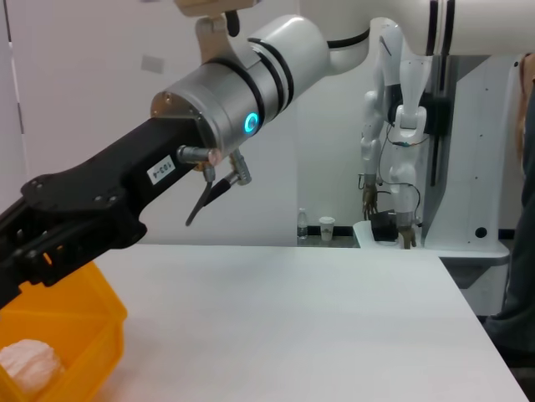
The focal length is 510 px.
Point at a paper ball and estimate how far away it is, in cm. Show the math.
Pixel: (30, 360)
Endpoints: (14, 343), (48, 382)
Size in pixels = √((48 − 14)² + (382 − 343)²) = 52 px
Actual size ≈ 4.1 cm
Depth = focal length × actual size ÷ size in pixels = 510 × 4.1 ÷ 52 = 40.2 cm
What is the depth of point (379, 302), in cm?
57.3
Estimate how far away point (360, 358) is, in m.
0.474
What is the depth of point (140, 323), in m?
0.540
